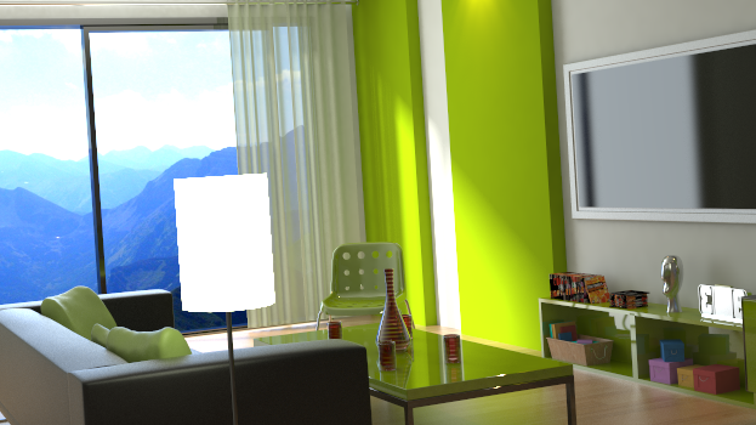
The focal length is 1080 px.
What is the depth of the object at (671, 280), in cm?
562.9
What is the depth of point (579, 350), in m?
6.26
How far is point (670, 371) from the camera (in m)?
5.57
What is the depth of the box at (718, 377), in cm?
534.3
